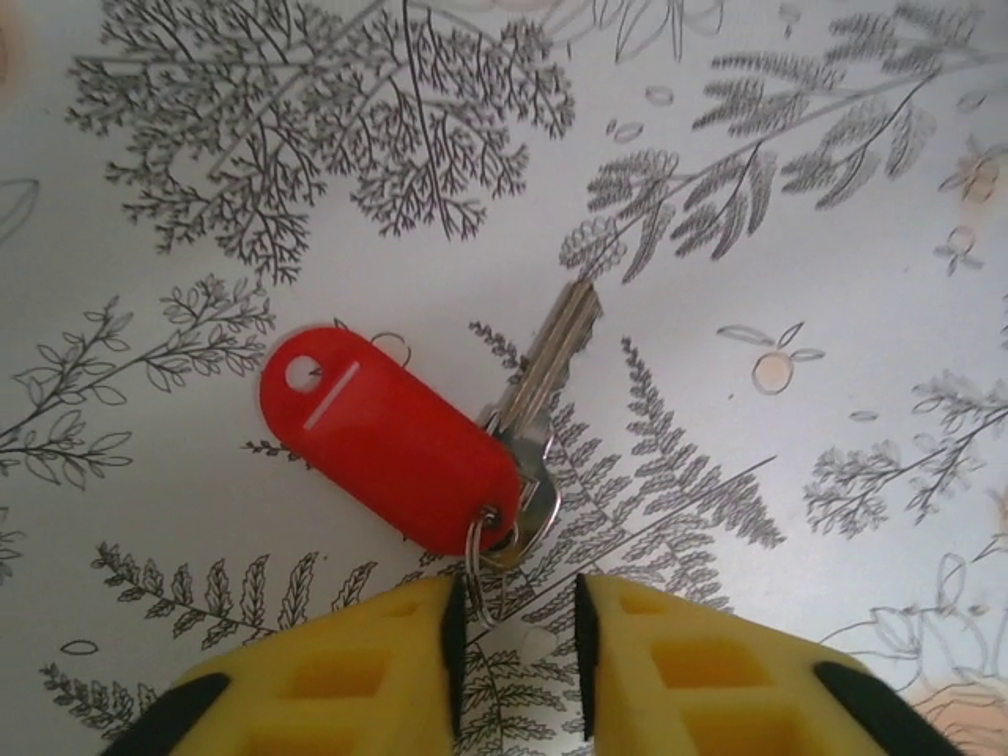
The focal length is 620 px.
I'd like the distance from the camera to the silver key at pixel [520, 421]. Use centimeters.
11.0 centimeters.
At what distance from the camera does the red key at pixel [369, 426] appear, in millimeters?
102 millimeters.
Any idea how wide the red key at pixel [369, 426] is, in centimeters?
2.2 centimeters.
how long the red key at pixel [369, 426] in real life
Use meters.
0.050 meters.
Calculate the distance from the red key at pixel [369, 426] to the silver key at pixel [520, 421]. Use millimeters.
27 millimeters.
